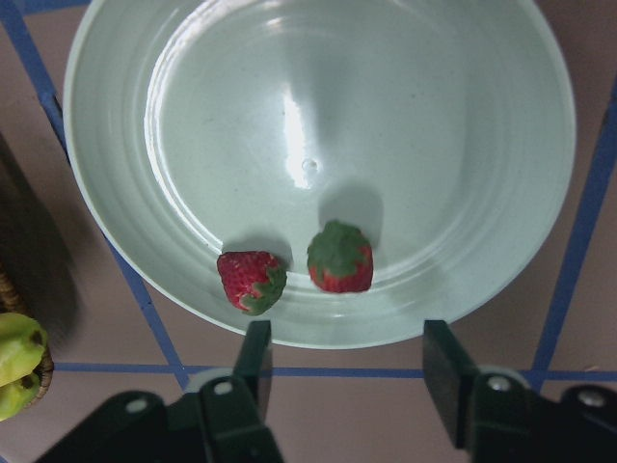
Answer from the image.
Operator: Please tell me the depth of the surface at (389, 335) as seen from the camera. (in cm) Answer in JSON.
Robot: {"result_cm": 23.4}
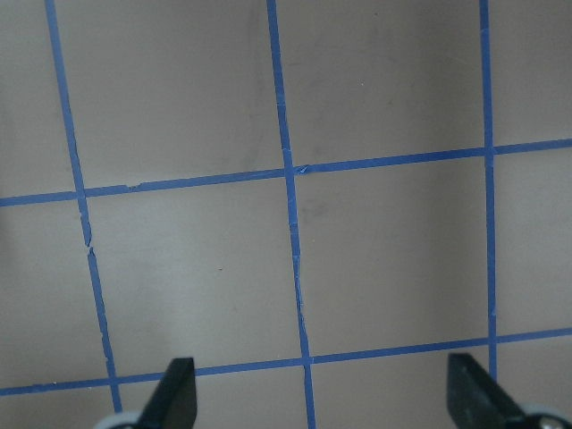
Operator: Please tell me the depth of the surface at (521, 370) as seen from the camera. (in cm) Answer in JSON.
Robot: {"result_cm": 53.3}
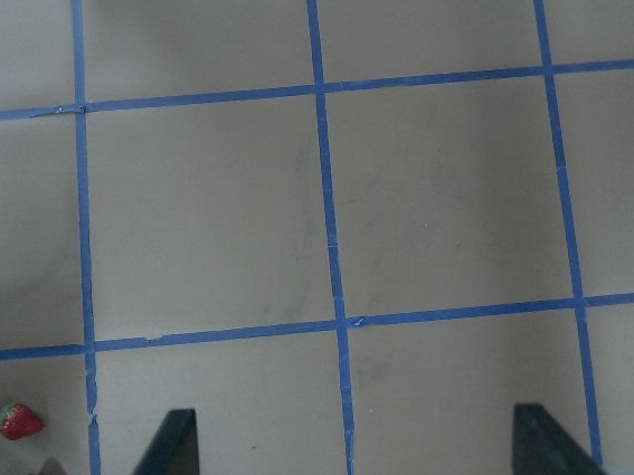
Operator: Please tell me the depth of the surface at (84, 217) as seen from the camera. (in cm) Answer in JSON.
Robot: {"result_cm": 50.7}
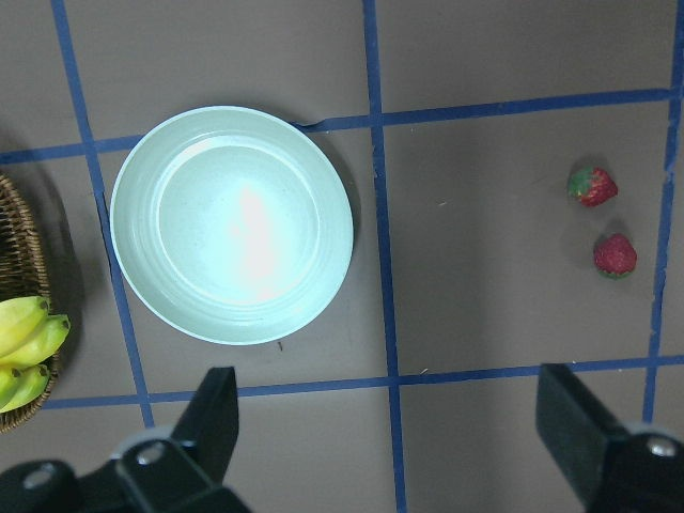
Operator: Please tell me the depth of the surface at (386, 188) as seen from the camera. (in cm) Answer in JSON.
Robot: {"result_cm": 41.6}
